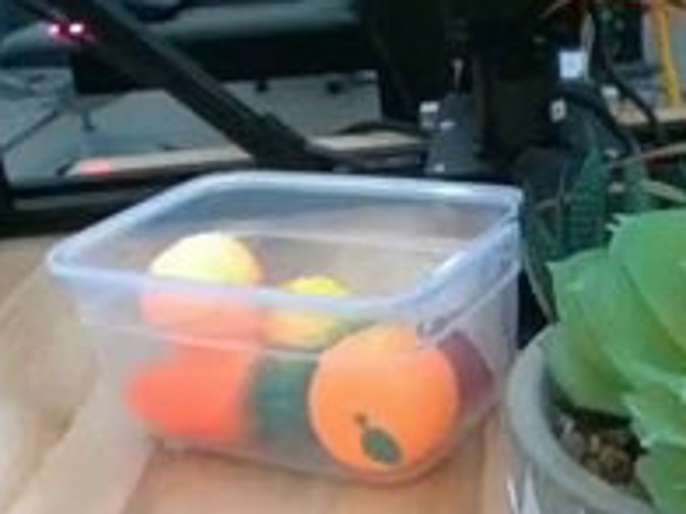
Along the camera's viewing axis, the spot at pixel (631, 298) is 0.179 m out.
Relative to the camera, the spot at pixel (187, 239) sits at a depth of 0.487 m.
The camera is separated from the spot at pixel (530, 68) by 0.708 m.
The z-distance from the camera to the spot at pixel (222, 211) is 0.522 m.
Relative to the camera, the spot at pixel (589, 414) sits at a depth of 0.189 m.
